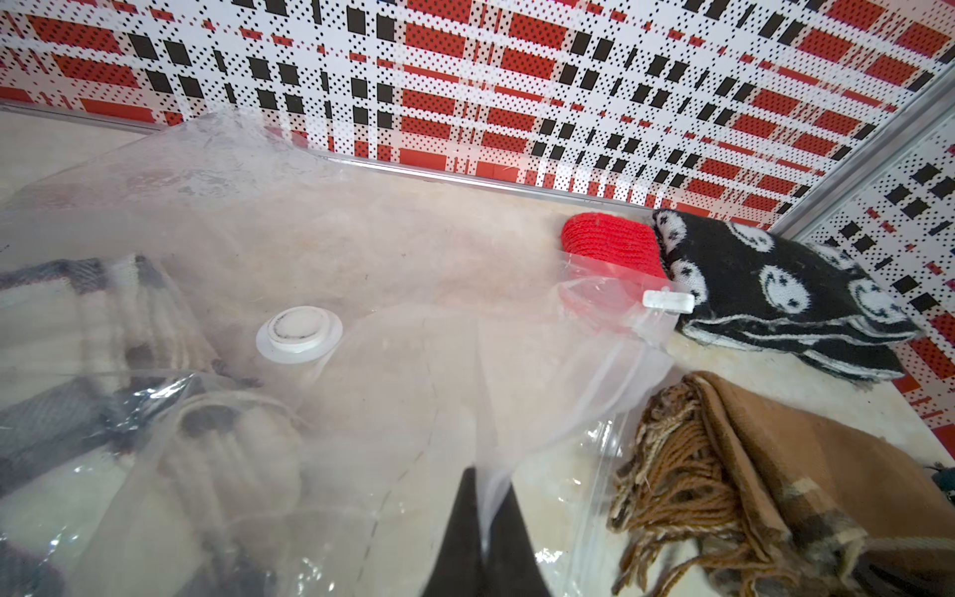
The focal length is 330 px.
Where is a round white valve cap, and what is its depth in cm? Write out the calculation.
Pixel: (300, 334)
Endpoints: (291, 307), (306, 362)
Span in the image = √((306 - 291)² + (362 - 307)²) = 57 px
Actual span ≈ 5.0 cm
Distance from the camera = focal length · actual span / span in the image = 330 · 5.0 / 57 = 28.9 cm
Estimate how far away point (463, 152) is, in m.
0.499
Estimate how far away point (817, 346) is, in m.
0.396
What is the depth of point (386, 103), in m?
0.437
